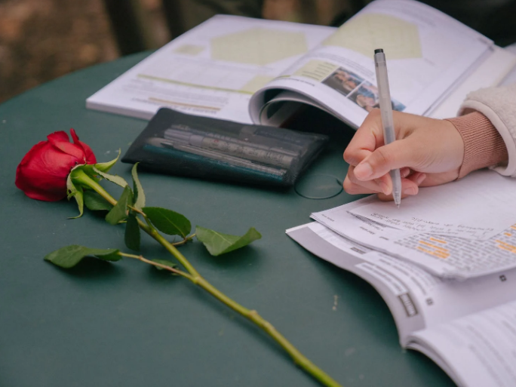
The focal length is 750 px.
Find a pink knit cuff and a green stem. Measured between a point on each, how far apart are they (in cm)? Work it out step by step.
Pink knit cuff: at (479, 142), depth ≈ 64.6 cm
Green stem: at (216, 291), depth ≈ 53.7 cm
Difference across the image ≈ 23.6 cm
Depth difference = 64.6 - 53.7 = 10.9 cm
Straight-line distance = √(difference across the image² + depth difference²) = √(23.6² + 10.9²) = 26.0 cm
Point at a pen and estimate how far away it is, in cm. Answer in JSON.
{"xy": [386, 114], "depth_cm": 60.7}
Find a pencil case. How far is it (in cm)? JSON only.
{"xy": [222, 149], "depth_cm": 66.9}
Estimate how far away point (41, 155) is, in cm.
61.9
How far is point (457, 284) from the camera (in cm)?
52.2
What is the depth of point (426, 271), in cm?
53.0
